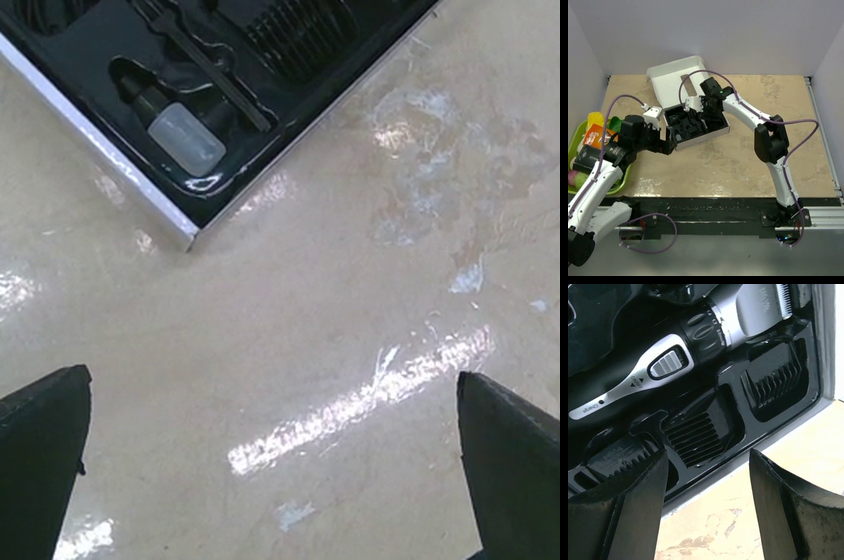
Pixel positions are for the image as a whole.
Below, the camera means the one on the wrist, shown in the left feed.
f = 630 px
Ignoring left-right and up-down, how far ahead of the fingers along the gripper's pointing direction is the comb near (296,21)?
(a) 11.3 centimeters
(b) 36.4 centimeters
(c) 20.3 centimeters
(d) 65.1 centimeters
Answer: c
